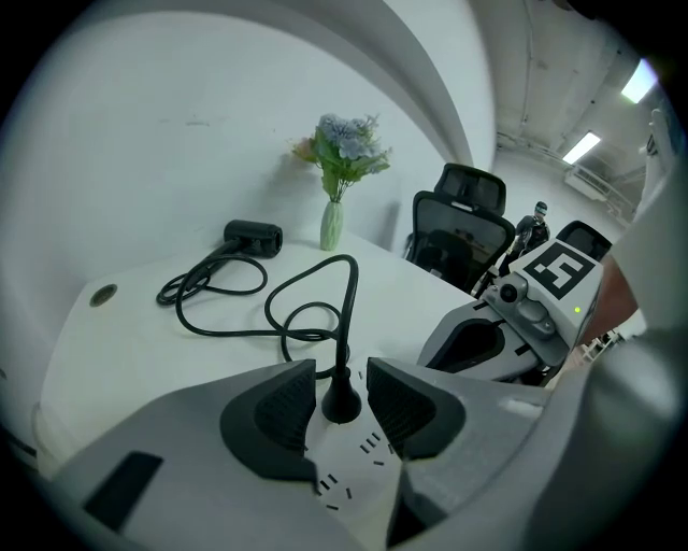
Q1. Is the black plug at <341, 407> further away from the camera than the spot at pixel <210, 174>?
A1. No

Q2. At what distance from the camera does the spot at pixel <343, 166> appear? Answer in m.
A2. 0.307 m

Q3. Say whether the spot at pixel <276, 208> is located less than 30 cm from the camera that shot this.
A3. No

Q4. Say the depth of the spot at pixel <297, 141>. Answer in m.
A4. 0.358 m

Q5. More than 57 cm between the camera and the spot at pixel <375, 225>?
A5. Yes

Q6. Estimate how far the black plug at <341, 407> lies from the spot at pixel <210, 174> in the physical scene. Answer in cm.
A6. 46.1 cm

